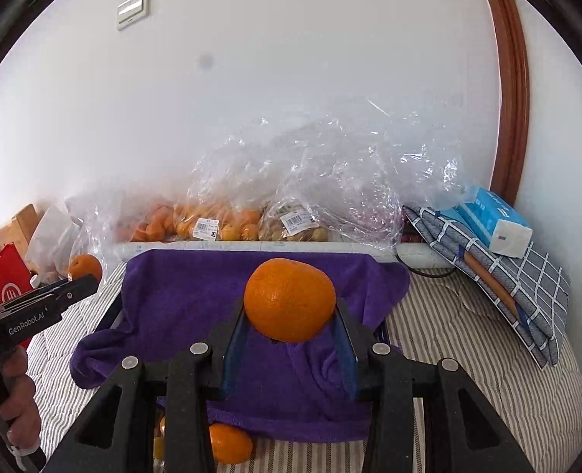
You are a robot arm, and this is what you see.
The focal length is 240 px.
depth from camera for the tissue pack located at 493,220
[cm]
Roughly 25.0 cm.
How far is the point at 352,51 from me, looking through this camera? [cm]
It's about 30.6 cm away.
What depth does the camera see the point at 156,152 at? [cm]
41.2 cm or so.
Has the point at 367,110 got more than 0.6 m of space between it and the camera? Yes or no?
No
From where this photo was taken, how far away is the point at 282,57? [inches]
The point at 282,57 sits about 12.6 in away.
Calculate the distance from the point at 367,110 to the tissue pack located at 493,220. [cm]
approx 24.0 cm
